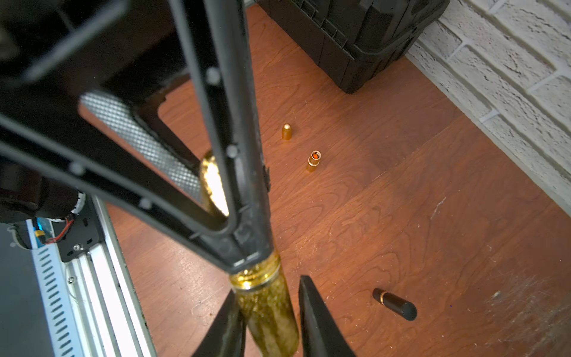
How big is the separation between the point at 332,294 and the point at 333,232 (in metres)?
0.092

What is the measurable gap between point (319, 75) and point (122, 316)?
1.859 feet

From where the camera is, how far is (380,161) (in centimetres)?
39.1

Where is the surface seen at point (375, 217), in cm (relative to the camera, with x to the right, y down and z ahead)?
(17.8, 7.1, 36.2)

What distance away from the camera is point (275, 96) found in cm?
44.1

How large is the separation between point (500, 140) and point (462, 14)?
24.5 centimetres

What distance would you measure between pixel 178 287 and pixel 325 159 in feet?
1.112

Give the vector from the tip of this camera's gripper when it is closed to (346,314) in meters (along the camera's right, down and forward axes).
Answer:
(0.111, 0.157, 0.226)

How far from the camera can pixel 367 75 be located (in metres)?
0.397

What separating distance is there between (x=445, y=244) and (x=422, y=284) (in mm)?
78

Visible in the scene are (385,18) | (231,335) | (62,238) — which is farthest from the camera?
(62,238)

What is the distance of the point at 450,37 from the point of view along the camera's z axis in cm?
40.5

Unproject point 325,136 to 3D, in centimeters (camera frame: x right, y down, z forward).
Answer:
(10.0, -7.4, 41.0)

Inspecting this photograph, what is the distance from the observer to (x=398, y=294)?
32.6cm

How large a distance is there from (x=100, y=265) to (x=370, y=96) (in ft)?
1.975

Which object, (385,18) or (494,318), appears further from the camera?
(494,318)

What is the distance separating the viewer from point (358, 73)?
1.230ft

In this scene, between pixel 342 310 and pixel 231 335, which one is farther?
pixel 342 310

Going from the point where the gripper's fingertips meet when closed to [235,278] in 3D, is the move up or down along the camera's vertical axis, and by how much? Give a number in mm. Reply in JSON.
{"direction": "up", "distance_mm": 18}

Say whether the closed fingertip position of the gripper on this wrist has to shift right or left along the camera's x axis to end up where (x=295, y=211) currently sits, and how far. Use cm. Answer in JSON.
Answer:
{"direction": "right", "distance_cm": 3.3}

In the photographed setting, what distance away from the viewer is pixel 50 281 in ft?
1.129

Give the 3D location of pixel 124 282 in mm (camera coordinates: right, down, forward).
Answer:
(-259, 170, 341)

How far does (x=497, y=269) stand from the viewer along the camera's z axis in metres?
0.332

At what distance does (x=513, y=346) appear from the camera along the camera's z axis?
302mm

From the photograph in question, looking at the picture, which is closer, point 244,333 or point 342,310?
point 244,333

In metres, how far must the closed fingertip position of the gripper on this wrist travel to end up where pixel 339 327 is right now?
0.297

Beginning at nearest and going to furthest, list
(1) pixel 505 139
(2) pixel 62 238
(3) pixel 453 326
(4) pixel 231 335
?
(4) pixel 231 335
(3) pixel 453 326
(2) pixel 62 238
(1) pixel 505 139
